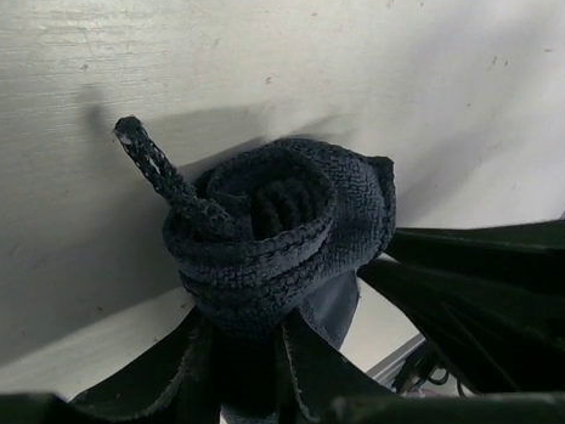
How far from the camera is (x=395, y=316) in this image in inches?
14.02

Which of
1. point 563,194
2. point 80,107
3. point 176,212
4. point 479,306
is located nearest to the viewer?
point 80,107

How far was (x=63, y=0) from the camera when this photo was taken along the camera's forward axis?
8.1 centimetres

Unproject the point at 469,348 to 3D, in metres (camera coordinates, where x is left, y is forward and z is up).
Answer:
(-0.075, 0.190, -0.055)

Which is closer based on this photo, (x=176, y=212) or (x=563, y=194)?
(x=176, y=212)

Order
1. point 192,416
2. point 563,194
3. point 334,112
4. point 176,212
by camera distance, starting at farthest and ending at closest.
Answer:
point 563,194 → point 334,112 → point 176,212 → point 192,416

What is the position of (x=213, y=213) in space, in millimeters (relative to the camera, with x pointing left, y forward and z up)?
(16, 110, 0)

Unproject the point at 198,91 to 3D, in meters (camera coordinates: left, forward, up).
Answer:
(0.020, 0.112, 0.029)

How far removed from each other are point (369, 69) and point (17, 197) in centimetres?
10.9

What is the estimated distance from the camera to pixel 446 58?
18.2cm

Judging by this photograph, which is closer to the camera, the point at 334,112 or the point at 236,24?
the point at 236,24

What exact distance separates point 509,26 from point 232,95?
147 mm

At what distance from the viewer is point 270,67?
12.3 cm

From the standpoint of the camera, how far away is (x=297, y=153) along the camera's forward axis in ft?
0.427

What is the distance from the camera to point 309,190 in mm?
126

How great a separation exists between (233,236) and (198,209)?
0.036 ft

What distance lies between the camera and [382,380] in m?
0.452

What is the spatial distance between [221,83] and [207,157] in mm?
21

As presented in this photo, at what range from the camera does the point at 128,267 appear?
0.430ft

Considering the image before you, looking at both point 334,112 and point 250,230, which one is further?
point 334,112

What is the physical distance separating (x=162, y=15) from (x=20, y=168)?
0.042 meters

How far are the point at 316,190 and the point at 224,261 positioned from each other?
0.109 feet

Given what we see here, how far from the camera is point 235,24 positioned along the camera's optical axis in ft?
0.356
